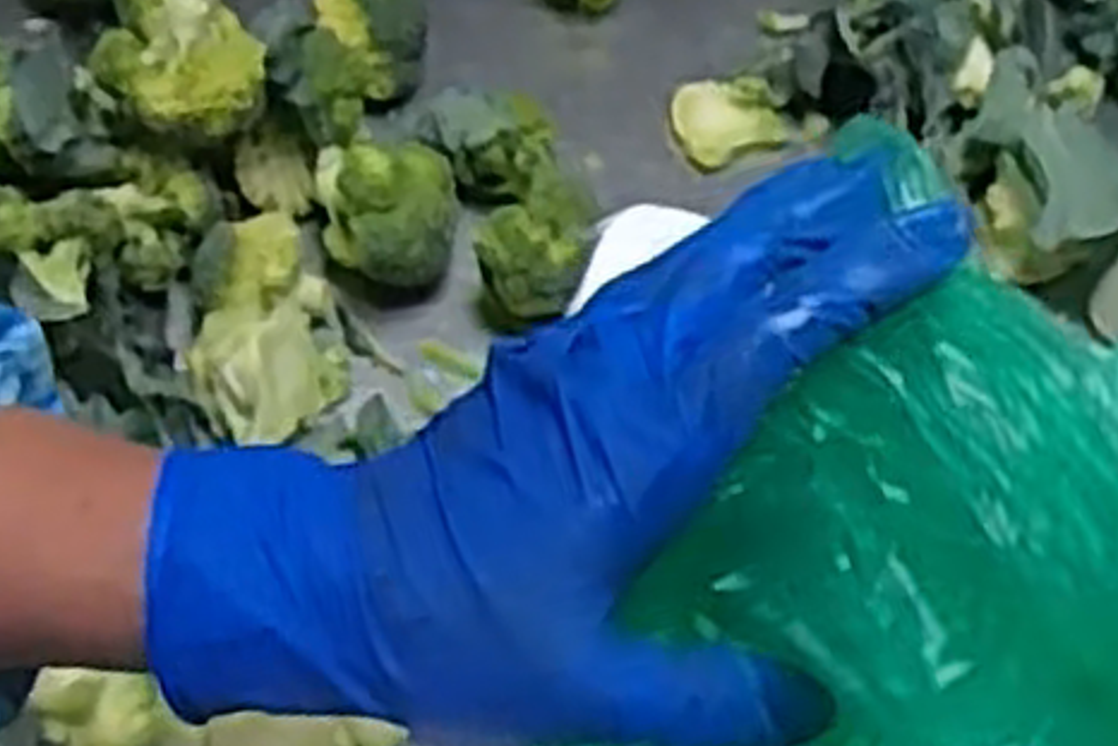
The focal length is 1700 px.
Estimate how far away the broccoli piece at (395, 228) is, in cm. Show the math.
Opposite edges: (391, 138), (391, 297)
Physical span ≈ 6.6 cm
Apparent span = 297 - 138 = 159 px
Depth = focal length · physical span / apparent span = 1700 · 6.6 / 159 = 70.6 cm
